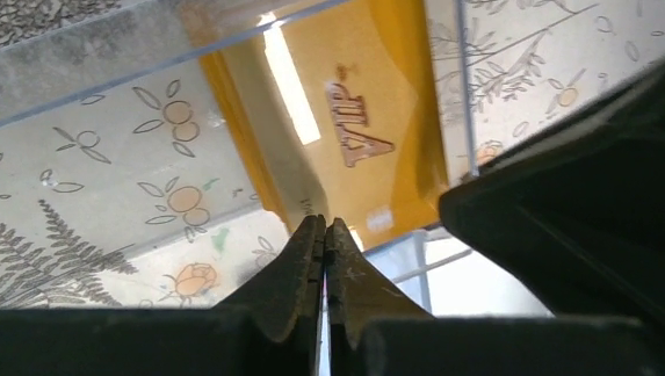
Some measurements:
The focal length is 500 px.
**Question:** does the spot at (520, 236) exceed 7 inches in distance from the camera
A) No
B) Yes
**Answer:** A)

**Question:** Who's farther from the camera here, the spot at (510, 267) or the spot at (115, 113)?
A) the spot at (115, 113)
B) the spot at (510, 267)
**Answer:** A)

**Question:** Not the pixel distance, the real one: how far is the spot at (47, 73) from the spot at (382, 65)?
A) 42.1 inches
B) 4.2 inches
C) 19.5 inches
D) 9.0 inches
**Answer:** B)

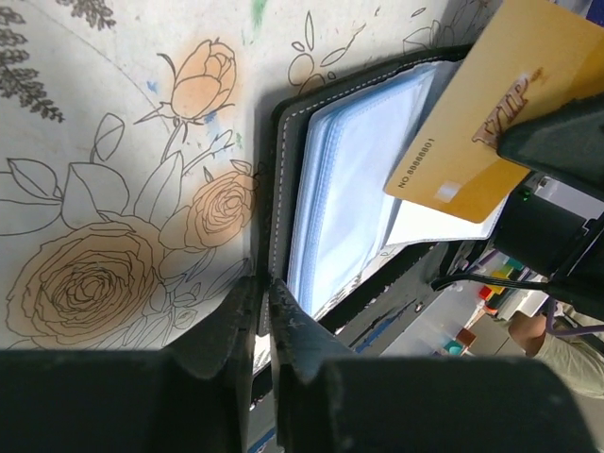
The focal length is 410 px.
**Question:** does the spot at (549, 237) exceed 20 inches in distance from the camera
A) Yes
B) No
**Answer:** B)

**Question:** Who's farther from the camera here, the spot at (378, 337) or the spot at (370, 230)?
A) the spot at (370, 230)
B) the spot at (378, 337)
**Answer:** B)

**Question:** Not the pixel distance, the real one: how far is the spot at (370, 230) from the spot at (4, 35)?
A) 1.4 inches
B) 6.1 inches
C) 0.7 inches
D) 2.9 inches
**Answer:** B)

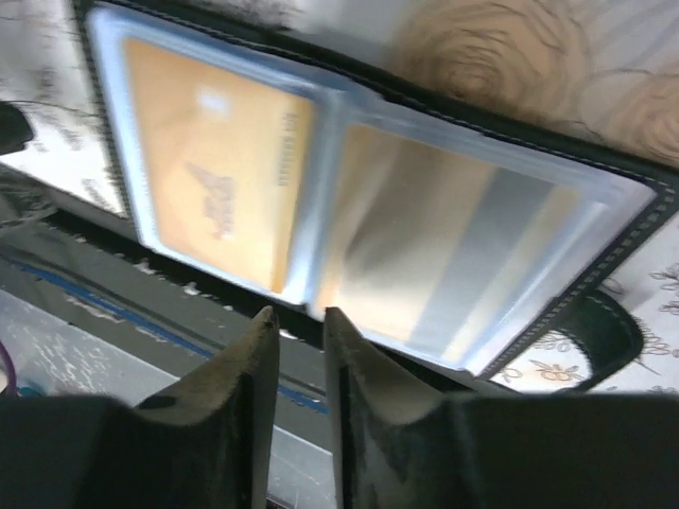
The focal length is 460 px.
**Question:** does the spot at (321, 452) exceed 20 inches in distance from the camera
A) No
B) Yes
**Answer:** A)

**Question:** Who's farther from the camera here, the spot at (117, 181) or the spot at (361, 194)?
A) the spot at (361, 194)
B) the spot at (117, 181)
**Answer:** B)

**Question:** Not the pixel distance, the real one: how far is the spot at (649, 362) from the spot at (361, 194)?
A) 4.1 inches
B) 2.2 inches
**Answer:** A)

